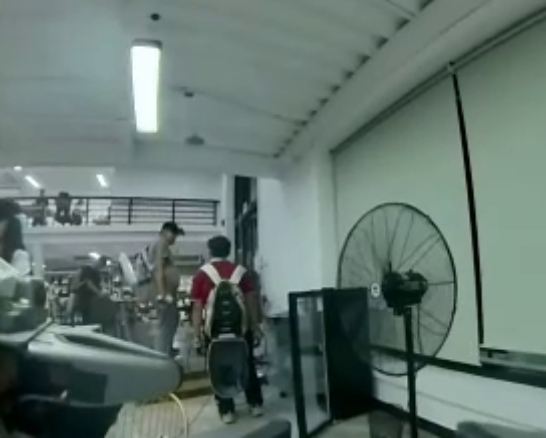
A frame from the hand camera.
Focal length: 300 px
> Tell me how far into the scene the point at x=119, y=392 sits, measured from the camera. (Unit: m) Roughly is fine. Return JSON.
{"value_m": 0.20}
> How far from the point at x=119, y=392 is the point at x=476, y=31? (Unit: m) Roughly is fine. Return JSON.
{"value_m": 2.35}
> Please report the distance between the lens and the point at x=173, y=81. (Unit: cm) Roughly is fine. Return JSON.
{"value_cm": 283}
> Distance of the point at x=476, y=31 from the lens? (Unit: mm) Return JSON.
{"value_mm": 1559}
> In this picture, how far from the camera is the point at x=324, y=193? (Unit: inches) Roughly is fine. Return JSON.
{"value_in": 132}
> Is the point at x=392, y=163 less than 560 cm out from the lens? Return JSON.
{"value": true}
